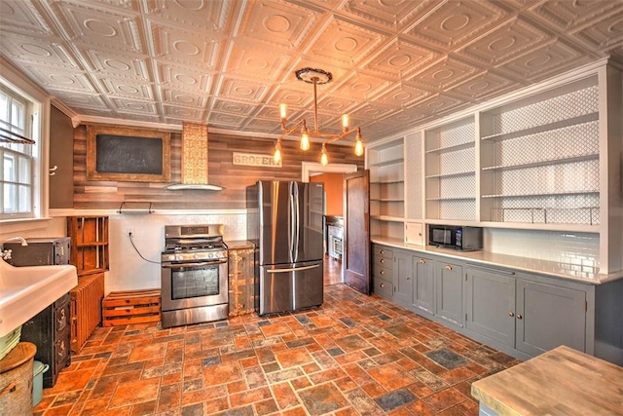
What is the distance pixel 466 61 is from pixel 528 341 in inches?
103

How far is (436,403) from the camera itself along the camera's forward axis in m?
2.14

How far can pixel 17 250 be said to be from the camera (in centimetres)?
237

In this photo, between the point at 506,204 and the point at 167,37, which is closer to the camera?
the point at 167,37

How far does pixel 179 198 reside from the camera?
4363 millimetres

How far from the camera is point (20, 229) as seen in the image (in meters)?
2.64

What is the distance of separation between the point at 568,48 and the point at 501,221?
1931mm

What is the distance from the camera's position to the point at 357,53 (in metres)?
2.29

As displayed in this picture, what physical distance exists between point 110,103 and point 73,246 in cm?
185

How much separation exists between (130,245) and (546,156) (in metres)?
5.39

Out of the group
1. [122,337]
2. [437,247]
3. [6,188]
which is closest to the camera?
[6,188]

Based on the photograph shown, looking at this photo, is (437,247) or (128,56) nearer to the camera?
(128,56)

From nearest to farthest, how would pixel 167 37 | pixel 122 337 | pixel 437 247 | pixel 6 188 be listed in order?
pixel 167 37
pixel 6 188
pixel 122 337
pixel 437 247

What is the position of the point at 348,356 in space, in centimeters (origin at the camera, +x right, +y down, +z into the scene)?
(36, 147, 283)

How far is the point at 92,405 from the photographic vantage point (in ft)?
7.01

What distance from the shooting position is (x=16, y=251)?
2367mm

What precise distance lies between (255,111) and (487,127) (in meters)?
2.93

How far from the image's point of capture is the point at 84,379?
2.46 metres

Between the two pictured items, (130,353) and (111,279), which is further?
(111,279)

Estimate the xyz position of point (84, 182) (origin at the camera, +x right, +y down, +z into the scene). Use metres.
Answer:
(-3.11, -0.35, 3.90)

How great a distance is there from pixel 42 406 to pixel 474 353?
147 inches

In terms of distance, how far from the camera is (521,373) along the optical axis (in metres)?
1.11

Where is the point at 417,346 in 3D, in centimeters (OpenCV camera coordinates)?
(112, 147, 303)
